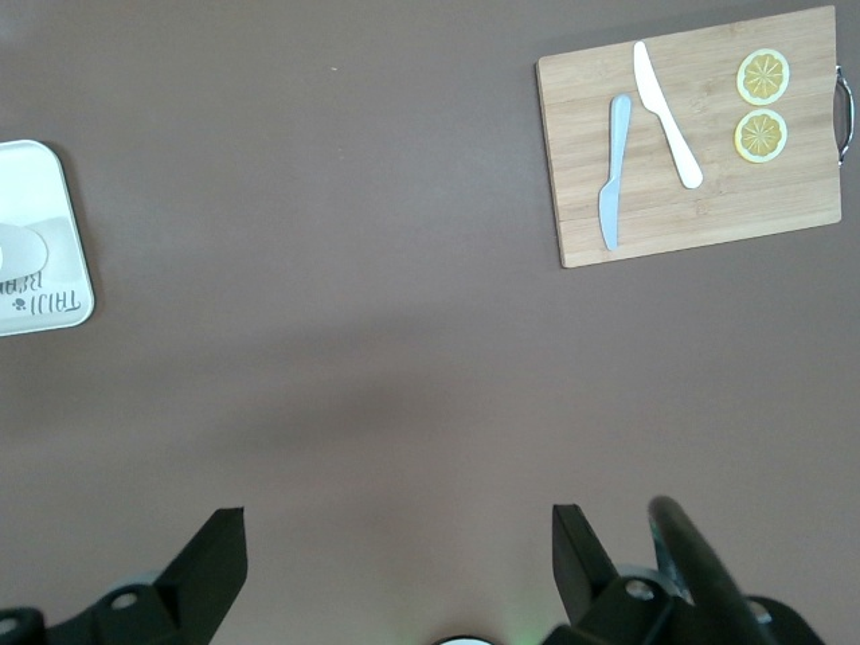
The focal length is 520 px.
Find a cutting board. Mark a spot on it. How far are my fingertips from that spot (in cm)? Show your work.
Where the fingertips would meet: at (398, 514), depth ≈ 16.4 cm
Cutting board: at (786, 194), depth ≈ 60.0 cm
Ahead = object depth - fingertip depth = 60.0 - 16.4 = 43.6 cm
Right of the fingertips ≈ 42.3 cm
Down from the fingertips ≈ -21.2 cm
Straight-line distance = sqrt(ahead^2 + right^2 + down^2) = sqrt(43.6^2 + 42.3^2 + (-21.2)^2) = 64.3 cm
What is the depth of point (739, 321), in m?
0.636
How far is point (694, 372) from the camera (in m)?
0.647
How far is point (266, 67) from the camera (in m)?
0.591
